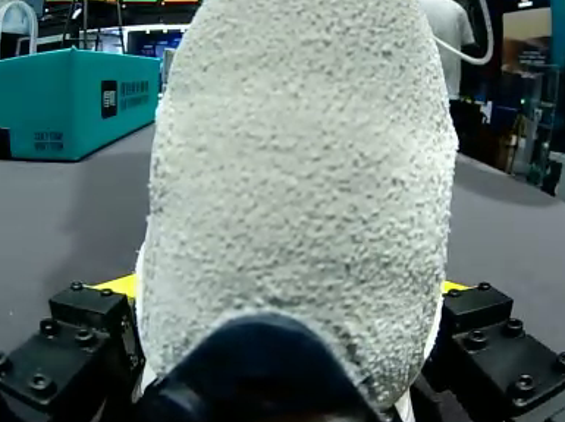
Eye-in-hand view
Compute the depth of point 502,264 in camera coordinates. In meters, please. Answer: About 0.174 m.
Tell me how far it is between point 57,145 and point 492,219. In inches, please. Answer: About 19.3 in.
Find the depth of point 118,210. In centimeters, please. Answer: About 22.5 cm.
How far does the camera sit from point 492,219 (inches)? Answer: About 9.6 in.
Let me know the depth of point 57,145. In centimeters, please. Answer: About 31.1 cm.
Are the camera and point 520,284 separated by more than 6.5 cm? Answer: Yep.
